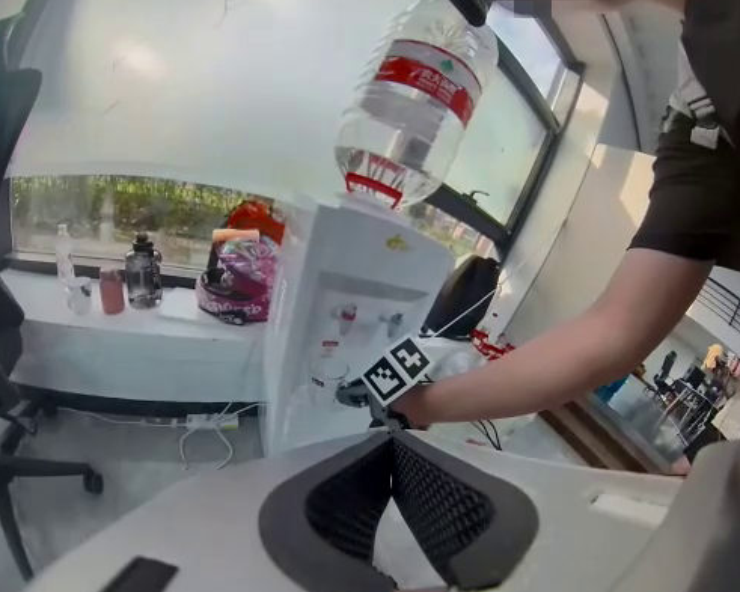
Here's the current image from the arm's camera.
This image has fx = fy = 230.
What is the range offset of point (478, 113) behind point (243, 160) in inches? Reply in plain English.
The extra depth of point (478, 113) over point (243, 160) is 6.5 inches.
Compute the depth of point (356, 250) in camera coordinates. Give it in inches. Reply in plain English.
Point (356, 250) lies at roughly 14.2 inches from the camera.
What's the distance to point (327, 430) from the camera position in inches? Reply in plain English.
Judging by eye, point (327, 430) is 22.7 inches from the camera.
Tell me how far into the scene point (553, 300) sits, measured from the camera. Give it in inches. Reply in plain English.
The distance from the camera to point (553, 300) is 42.3 inches.
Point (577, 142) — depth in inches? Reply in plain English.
Seen from the camera, point (577, 142) lies at a depth of 38.3 inches.
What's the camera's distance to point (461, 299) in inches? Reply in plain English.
In this image, the depth of point (461, 299) is roughly 45.7 inches.
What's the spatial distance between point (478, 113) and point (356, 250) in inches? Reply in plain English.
In the real scene, point (478, 113) and point (356, 250) are separated by 45.7 inches, point to point.
